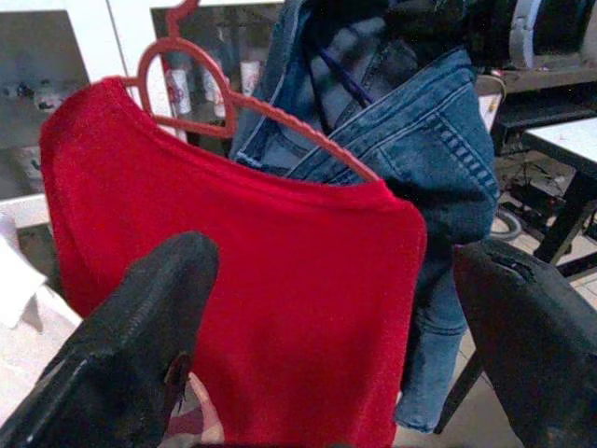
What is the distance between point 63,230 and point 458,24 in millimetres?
396

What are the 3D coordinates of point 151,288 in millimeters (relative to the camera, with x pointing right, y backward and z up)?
(-27, -69, -12)

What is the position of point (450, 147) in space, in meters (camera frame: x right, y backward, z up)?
(0.099, -0.254, 0.051)

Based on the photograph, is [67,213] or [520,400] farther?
[67,213]

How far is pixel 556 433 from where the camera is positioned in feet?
0.211

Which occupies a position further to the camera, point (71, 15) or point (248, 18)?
point (248, 18)

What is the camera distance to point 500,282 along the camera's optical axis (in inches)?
3.10

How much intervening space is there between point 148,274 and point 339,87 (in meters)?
0.292

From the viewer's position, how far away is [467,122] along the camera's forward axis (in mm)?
252

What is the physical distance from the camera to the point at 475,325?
0.090 meters

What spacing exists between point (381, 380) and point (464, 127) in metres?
0.212

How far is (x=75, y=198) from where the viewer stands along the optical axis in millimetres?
353

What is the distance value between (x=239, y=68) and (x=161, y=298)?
2.896 ft

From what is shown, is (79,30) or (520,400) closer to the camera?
(520,400)

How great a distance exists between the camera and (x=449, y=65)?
250 millimetres

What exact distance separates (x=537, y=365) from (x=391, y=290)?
0.205 m

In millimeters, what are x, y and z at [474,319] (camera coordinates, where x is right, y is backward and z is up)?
(41, -90, -23)

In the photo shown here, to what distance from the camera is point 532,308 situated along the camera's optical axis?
0.229 feet

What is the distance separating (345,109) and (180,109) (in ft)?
1.919

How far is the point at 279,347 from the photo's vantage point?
351 mm

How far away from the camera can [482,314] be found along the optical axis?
0.086m

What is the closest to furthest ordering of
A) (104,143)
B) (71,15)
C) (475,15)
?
(475,15) → (104,143) → (71,15)

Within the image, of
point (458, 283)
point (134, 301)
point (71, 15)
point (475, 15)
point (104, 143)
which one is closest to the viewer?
point (134, 301)
